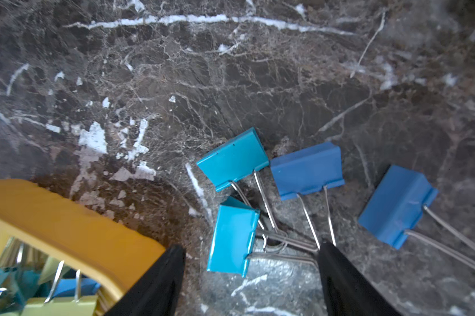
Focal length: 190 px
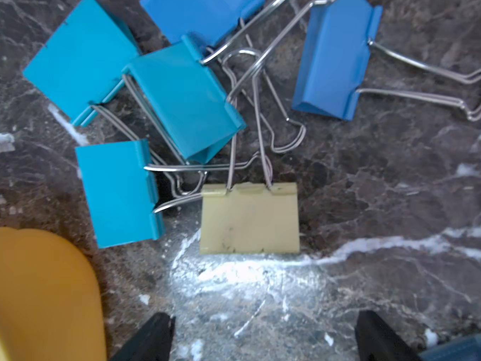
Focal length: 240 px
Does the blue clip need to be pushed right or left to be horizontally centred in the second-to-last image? left
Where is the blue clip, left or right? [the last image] left
